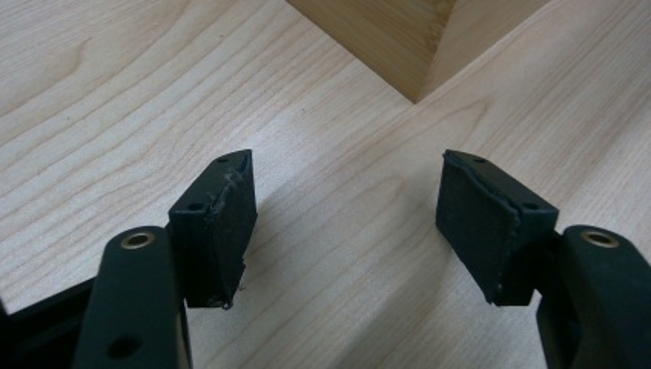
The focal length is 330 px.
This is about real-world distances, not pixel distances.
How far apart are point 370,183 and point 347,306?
0.130ft

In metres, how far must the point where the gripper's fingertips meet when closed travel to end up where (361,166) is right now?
0.01

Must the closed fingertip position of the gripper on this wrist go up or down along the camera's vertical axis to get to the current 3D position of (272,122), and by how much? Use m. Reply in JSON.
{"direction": "up", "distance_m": 0.029}

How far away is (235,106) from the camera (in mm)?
124

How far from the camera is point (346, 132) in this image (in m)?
0.12

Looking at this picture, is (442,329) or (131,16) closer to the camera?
(442,329)

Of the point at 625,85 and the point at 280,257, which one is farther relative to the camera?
the point at 625,85

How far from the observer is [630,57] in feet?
0.45

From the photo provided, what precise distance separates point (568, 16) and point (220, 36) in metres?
0.15

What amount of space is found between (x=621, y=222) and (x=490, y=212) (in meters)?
0.08

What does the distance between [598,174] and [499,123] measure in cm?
3.6

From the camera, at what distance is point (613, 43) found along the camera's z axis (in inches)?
5.55

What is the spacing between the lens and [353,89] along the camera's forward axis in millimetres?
128

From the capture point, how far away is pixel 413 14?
0.10 m

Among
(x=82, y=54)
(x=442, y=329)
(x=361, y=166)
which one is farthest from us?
(x=82, y=54)

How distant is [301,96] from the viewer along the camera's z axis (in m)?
0.13

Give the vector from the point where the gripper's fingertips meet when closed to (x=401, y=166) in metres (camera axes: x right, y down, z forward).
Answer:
(0.016, -0.012, 0.002)

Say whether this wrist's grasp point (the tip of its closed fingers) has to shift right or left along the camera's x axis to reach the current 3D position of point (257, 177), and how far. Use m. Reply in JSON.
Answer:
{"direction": "left", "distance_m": 0.033}

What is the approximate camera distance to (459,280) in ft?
0.32

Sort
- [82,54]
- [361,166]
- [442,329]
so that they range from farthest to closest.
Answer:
[82,54] > [361,166] > [442,329]

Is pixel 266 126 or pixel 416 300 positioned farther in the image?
pixel 266 126

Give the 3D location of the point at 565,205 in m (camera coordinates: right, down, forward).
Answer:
(0.080, 0.007, 0.109)

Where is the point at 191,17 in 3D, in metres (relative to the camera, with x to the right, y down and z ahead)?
(-0.058, -0.073, 0.145)

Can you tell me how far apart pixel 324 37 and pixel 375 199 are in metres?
0.07

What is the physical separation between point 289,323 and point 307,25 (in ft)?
0.39

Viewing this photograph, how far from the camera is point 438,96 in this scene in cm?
12.7

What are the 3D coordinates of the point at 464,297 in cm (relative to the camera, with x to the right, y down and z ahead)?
(4.1, 3.3, 9.6)
